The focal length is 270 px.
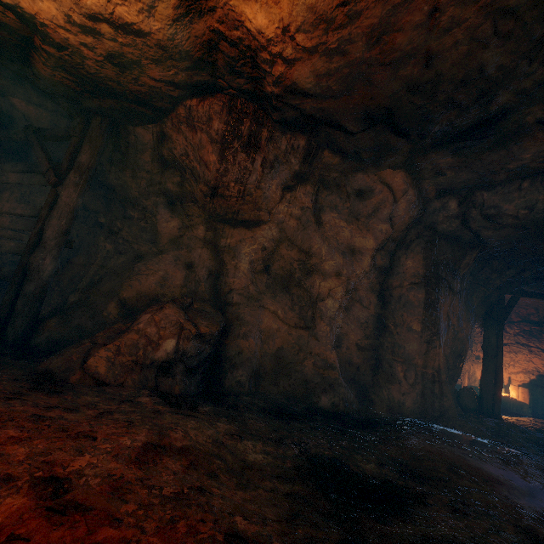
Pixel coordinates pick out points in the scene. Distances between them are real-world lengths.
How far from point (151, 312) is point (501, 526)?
435cm

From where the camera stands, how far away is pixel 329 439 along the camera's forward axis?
10.7 ft

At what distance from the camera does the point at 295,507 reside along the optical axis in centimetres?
202

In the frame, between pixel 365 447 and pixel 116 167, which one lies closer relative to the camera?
pixel 365 447

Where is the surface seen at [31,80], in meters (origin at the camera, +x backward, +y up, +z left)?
(-4.82, 3.40, 4.26)

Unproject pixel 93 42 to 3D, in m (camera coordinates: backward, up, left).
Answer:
(-3.65, 3.08, 2.40)

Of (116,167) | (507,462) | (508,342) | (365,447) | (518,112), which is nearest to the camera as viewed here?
(365,447)

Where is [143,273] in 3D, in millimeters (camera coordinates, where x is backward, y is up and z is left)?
(-5594, -26, 2648)

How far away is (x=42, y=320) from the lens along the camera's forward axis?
15.9 ft

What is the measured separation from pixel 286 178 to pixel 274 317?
115 inches

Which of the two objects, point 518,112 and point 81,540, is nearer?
point 81,540

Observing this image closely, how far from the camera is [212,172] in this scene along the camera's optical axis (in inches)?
193

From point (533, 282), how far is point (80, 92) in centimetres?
1277

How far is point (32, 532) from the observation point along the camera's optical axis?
1254 millimetres

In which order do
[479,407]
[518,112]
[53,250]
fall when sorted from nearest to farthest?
1. [518,112]
2. [53,250]
3. [479,407]

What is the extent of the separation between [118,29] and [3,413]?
4.41 meters

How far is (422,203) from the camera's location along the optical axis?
6809mm

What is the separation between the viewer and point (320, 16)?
9.38 feet

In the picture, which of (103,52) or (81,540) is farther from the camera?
(103,52)

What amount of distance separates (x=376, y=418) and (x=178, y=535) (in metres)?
4.33

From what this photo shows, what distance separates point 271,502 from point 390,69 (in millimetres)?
4637

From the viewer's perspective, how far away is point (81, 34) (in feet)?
11.6

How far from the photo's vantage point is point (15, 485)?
4.92 ft
